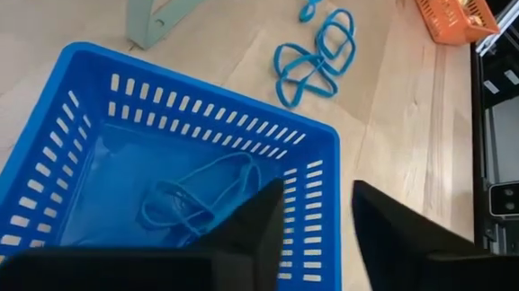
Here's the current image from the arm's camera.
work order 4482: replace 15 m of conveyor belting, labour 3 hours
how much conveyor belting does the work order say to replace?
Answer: it says to replace 15 m of conveyor belting.
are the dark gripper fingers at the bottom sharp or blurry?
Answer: blurry
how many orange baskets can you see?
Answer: just one
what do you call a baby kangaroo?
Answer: a joey
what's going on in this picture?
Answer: a dark gripper is hovering over a blue plastic basket with thin blue loops in it, on a wooden surface with more blue loops lying nearby.
The distance from the gripper fingertips to the blue basket at [117, 163] is what? Answer in a sentence.
Answer: The blue basket at [117, 163] sits 132 millimetres from the gripper's fingertips.
